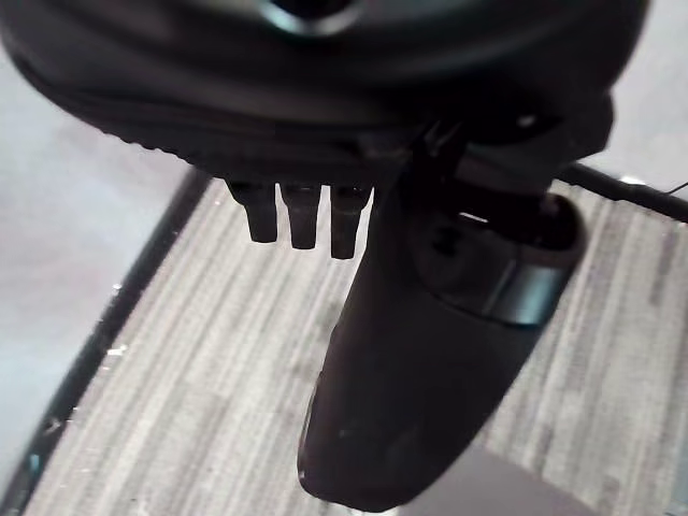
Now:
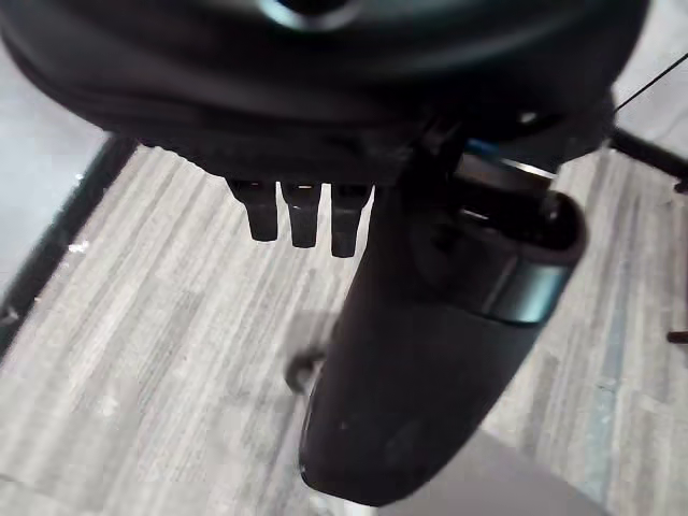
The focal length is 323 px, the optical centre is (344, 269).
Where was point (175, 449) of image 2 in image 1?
out of view
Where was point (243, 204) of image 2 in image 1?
moved
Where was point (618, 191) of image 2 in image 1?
[580, 302]
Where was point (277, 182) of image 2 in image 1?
on the gripper
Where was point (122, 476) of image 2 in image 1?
out of view
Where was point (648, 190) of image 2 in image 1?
[609, 311]
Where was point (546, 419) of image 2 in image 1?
out of view
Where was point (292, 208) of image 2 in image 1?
on the gripper
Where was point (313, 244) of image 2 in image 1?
on the gripper
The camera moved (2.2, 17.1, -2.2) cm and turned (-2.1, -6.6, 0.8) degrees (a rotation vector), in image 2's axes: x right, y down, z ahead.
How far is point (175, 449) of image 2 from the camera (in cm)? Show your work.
Match in image 1: out of view, so can't triangulate
Depth ≈ 60.8 cm
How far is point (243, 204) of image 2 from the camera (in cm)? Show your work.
Match in image 1: it moved, so can't triangulate
Depth ≈ 5.6 cm
